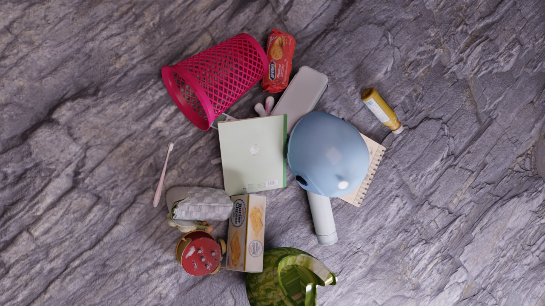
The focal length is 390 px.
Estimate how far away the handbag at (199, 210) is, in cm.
105.0
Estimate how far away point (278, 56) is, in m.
1.06
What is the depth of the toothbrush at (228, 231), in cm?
114.2
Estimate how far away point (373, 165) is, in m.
1.28
